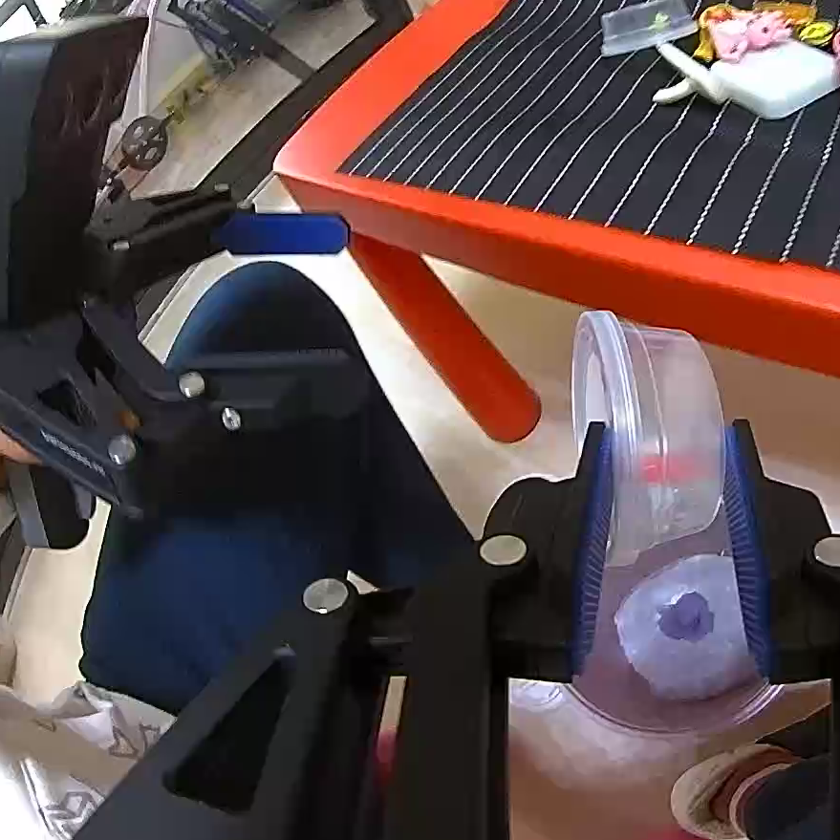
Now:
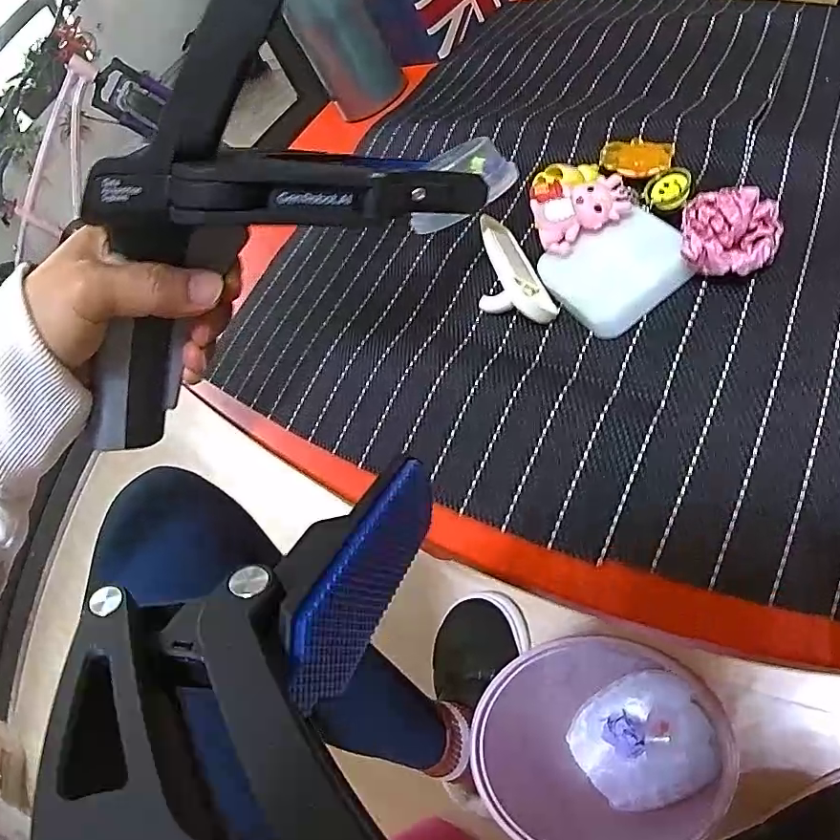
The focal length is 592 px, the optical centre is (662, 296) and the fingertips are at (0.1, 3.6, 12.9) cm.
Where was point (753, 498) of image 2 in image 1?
out of view
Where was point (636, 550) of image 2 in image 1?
[813, 254]
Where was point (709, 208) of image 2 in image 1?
out of view
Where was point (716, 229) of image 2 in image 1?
out of view
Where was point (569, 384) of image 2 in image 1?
[741, 150]
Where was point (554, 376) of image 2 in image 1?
[727, 145]
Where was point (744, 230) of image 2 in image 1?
out of view
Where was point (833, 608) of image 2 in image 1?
out of view
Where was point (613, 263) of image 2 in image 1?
[776, 70]
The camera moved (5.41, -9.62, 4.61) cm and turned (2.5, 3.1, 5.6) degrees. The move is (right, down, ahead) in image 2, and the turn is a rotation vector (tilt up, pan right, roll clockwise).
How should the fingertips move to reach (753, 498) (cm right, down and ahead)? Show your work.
Match in image 1: out of view, so can't triangulate
Depth by eye ≈ 19.1 cm
Right of the camera ≈ 3.1 cm
Down from the camera ≈ 6.9 cm
From the fingertips = (right, down, depth) - fingertips = (3.1, 6.9, 19.1) - (0.1, 3.6, 12.9) = (3.0, 3.3, 6.2) cm
Between the fingers? no
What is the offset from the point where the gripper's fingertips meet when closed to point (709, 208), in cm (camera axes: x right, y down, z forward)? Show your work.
Match in image 1: out of view, so can't triangulate
Depth by eye ≈ 23.6 cm
Right of the camera = (x - centre x) · depth / focal length = (709 - 662) · 23.6 / 592 = 1.9 cm
Down from the camera = (y - centre y) · depth / focal length = (208 - 296) · 23.6 / 592 = -3.5 cm
From the fingertips = (right, down, depth) - fingertips = (1.9, -3.5, 23.6) - (0.1, 3.6, 12.9) = (1.8, -7.1, 10.7) cm
Between the fingers? no
